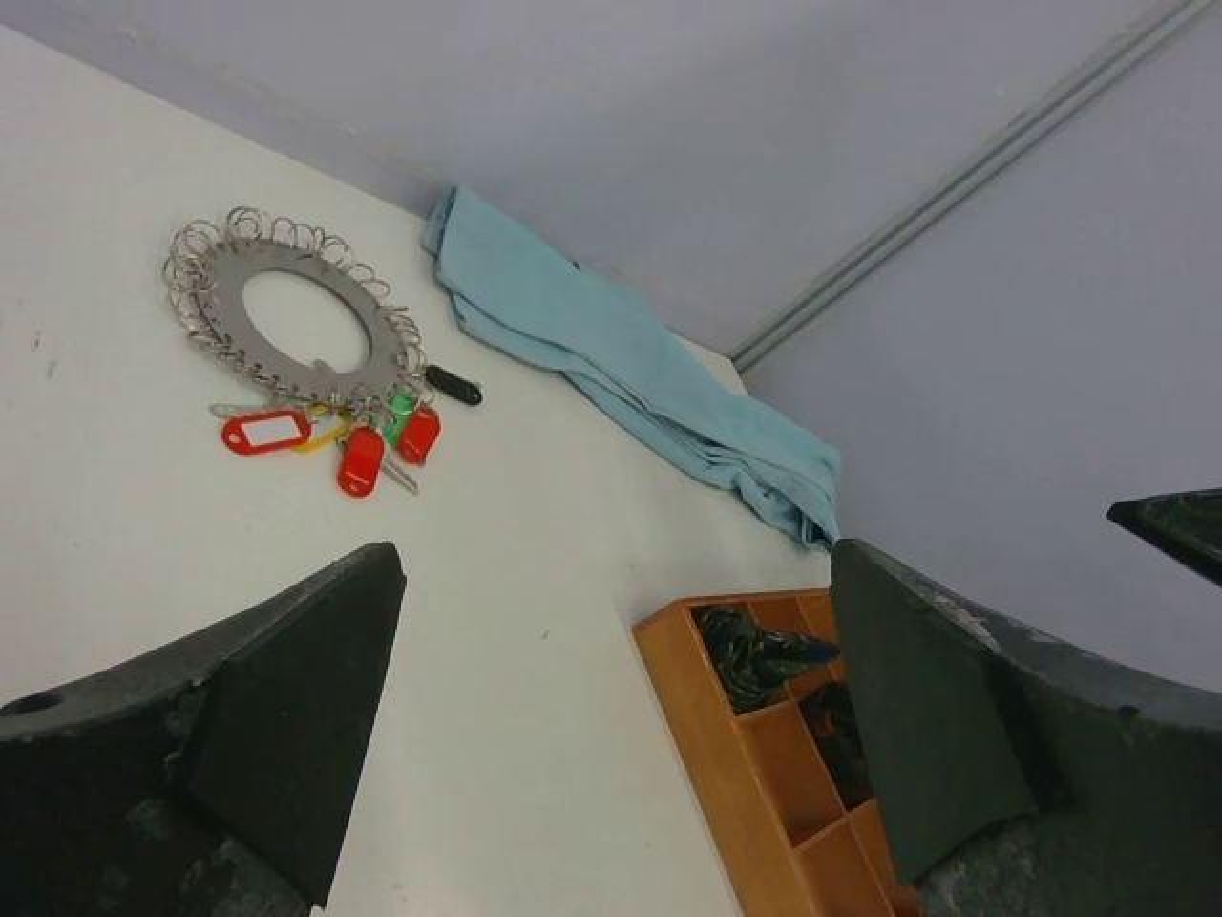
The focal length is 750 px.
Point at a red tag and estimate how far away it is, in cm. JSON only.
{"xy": [252, 434], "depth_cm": 39.6}
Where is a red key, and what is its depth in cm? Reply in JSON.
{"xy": [422, 430], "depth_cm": 48.7}
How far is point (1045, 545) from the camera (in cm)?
79.3
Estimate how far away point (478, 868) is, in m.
0.353
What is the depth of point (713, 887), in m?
0.455
